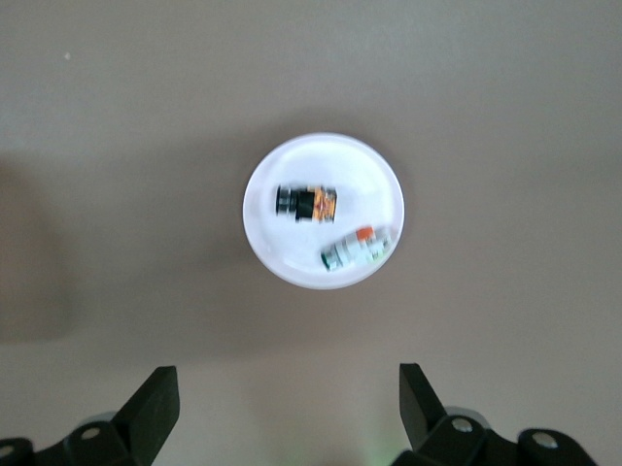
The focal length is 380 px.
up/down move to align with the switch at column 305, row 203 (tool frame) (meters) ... 0.064 up
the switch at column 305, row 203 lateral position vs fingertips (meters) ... 0.005 right
